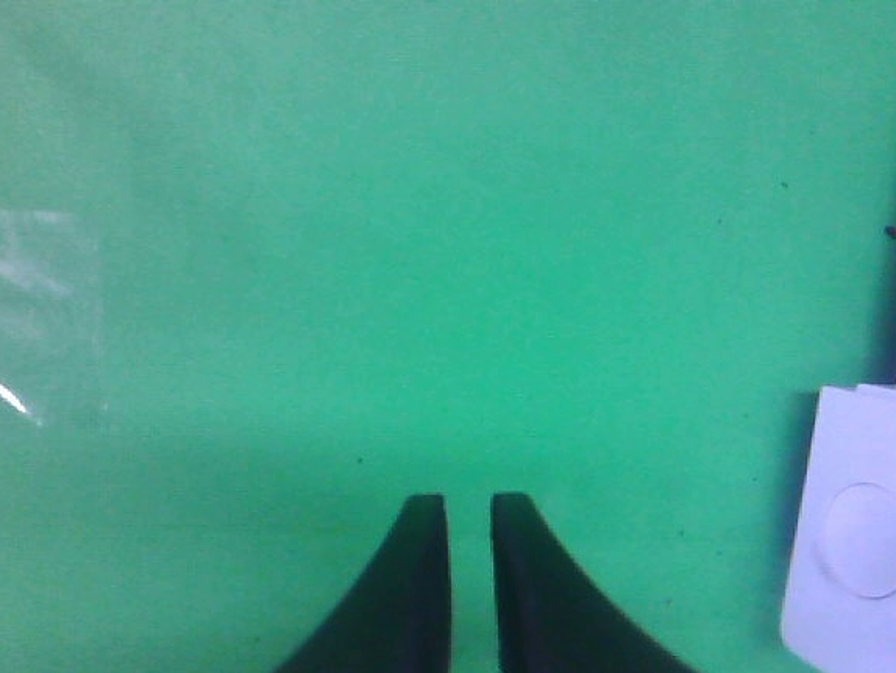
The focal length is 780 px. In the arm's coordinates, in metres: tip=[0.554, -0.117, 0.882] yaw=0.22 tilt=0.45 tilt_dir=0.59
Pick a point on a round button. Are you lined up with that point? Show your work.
Round button: at (868, 550)
Spot straight below the gripper: (279, 372)
Offset right in the picture ~ 0.153 m
Offset up in the picture ~ -0.049 m
Picture right, in the arm's axes = (cos(yaw), sin(yaw)) = (cos(0.22), sin(0.22)) = (0.976, 0.218)
Picture up, in the arm's axes = (-sin(yaw), cos(yaw)) = (-0.218, 0.976)
Move = offset right * picture right + offset up * picture up = 0.153 * (0.976, 0.218) + (-0.049) * (-0.218, 0.976) = (0.160, -0.014) m
Goal = tip + move = (0.554, -0.117) + (0.160, -0.014) = (0.714, -0.131) m
Distance to move = sqrt(0.160**2 + (-0.014)**2) = 0.161 m
Lined up (within 0.02 m)? 0.161 >= 0.02, so no
